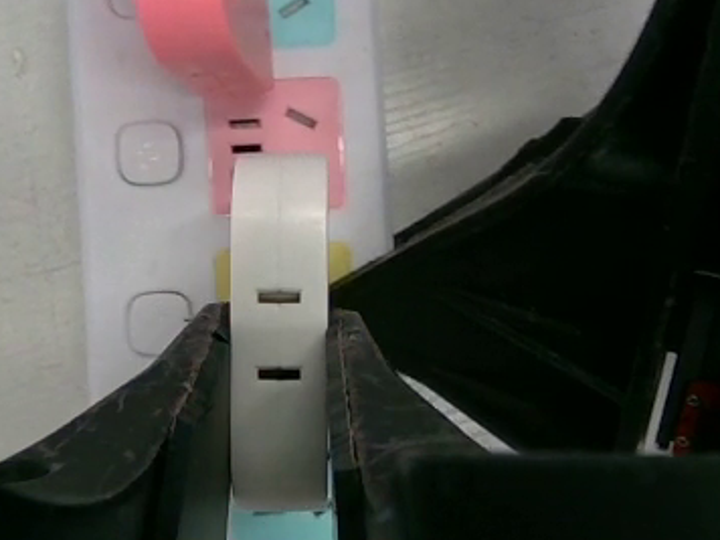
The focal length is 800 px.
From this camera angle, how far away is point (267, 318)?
130 millimetres

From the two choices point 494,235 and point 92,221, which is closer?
point 494,235

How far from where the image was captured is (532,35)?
241 millimetres

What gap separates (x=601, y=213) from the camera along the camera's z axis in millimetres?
139

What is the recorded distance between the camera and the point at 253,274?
0.13 m

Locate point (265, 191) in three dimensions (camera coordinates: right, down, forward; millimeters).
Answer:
(-16, -13, 133)

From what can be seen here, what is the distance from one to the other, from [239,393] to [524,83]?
0.17 meters

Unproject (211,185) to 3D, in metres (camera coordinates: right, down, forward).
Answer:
(-0.043, -0.024, 0.226)

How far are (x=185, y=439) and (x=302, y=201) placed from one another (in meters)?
0.06

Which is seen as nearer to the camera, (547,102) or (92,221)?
(92,221)

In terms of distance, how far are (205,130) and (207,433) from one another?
0.15 metres

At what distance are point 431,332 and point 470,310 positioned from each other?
0.01 meters

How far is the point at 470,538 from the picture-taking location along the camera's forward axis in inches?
1.29

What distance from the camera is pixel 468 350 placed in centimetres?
17.4

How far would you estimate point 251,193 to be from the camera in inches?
5.22

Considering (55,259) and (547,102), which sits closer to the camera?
(55,259)

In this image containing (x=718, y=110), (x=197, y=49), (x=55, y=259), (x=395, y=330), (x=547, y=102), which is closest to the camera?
(x=718, y=110)

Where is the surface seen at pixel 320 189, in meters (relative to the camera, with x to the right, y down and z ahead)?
(-0.007, -0.014, 0.134)

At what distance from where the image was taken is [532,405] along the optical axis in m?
0.17

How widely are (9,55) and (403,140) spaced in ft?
0.38

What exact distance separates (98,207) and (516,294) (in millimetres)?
124

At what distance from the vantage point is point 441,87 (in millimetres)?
236

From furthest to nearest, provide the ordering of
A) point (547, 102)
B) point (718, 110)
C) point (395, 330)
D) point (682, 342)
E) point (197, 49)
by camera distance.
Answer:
point (547, 102)
point (395, 330)
point (197, 49)
point (682, 342)
point (718, 110)
